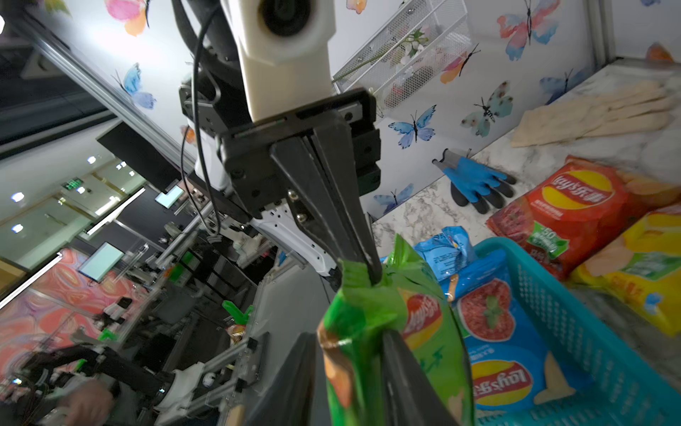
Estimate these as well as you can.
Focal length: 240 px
How far away along the pointing direction is the teal basket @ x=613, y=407 from the gripper fingertips?
A) 12.5 centimetres B) 6.0 centimetres C) 17.9 centimetres D) 8.7 centimetres
D) 8.7 centimetres
How far left or right should I steer the arm to line up with the red bag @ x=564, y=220?
A) left 33.3 centimetres B) right 33.3 centimetres
B) right 33.3 centimetres
How far do the fingertips need to slide left or right to match up with the teal basket?
A) right 30.3 centimetres B) left 30.3 centimetres
A) right 30.3 centimetres
Would the hand remain short of the red bag following a 10 centimetres forward move along its axis?
A) No B) Yes
B) Yes
